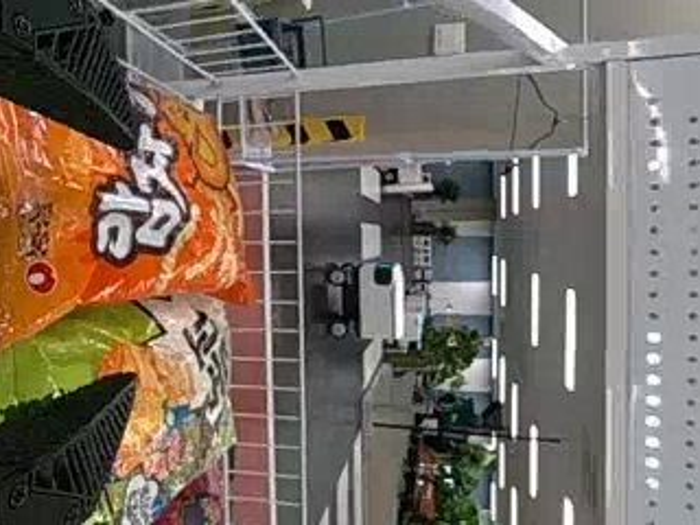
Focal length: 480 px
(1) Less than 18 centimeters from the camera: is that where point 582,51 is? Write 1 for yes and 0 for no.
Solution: 0
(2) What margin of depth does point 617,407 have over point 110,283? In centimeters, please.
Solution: The camera's distance to point 617,407 is greater than its distance to point 110,283 by 12.3 centimeters.
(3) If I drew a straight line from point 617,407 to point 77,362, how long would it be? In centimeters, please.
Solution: Point 617,407 and point 77,362 sit about 37.0 centimeters from each other.
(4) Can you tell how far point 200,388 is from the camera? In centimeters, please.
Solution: The z-distance from the camera to point 200,388 is 33.0 centimeters.
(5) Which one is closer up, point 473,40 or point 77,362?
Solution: Of point 473,40 and point 77,362, the one in front from the camera's view is point 77,362.
